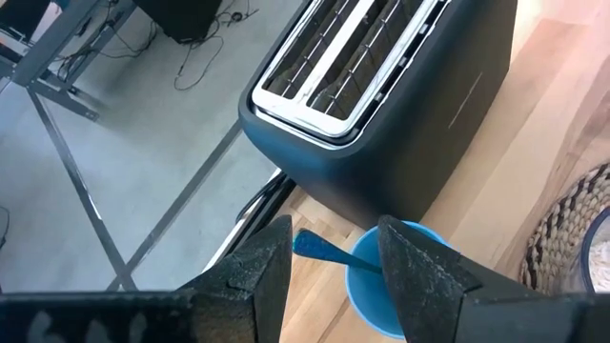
Prompt: Looking at this photo, what's the depth of pixel (111, 281)?
A) 172 cm
B) 302 cm
C) 529 cm
Response: A

Prompt: If you stretched a string from the black-and-silver toaster at (382, 124) straight to the small blue spoon at (324, 250), how long would it be?
A) 9 cm
B) 31 cm
C) 17 cm
Response: A

Prompt: what is distance of the black-and-silver toaster at (382, 124) to the camera
A) 26 cm
B) 18 cm
C) 52 cm
D) 37 cm
Response: B

Prompt: So how far is the blue cup at (367, 292) from pixel (384, 189)?
A) 17 cm
B) 8 cm
C) 12 cm
Response: B

